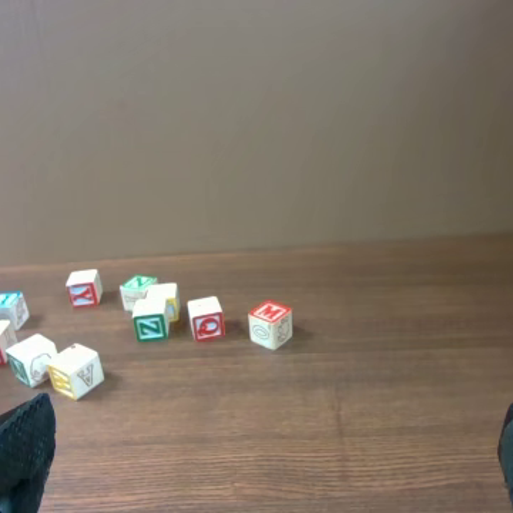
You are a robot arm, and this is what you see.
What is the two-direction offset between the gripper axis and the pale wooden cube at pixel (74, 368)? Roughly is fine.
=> Aligning the claw with the pale wooden cube at pixel (74, 368) in the gripper's own frame takes 6 inches to the left and 7 inches down.
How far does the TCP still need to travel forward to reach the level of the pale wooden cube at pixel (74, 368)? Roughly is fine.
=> Ignoring sideways offset, the pale wooden cube at pixel (74, 368) is ahead of the fingertips along the tool axis by 9 inches.
